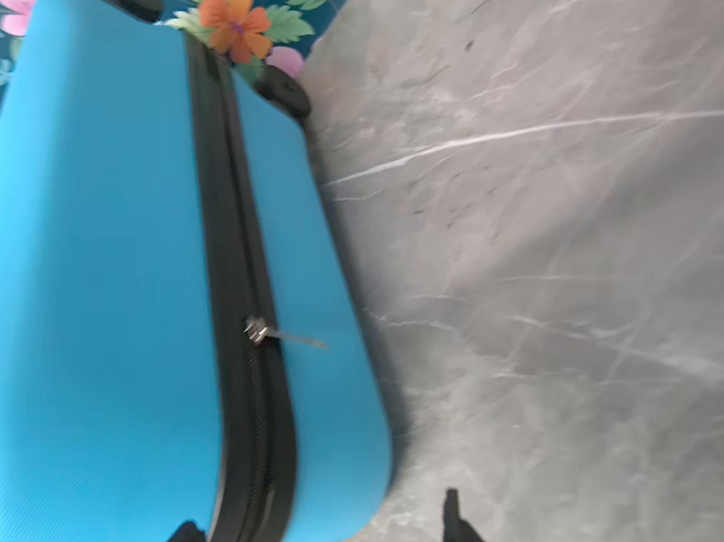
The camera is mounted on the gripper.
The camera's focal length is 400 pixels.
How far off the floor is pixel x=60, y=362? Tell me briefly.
Its height is 0.178 metres.
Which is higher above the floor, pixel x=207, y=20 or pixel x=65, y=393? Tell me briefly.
It's pixel x=65, y=393.
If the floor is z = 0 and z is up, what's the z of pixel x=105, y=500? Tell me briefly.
Its height is 0.156 metres.
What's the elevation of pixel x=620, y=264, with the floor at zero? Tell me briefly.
It's 0.000 metres up.
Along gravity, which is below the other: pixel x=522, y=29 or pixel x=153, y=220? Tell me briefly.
Pixel x=522, y=29 is lower.
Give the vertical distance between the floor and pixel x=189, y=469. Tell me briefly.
It's 0.130 metres up.
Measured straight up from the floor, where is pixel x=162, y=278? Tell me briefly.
It's 0.147 metres up.
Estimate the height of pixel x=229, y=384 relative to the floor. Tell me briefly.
Its height is 0.117 metres.
